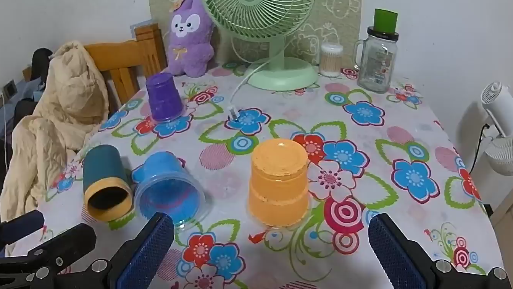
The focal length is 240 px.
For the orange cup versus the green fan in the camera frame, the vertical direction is down.
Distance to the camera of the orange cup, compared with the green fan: closer.
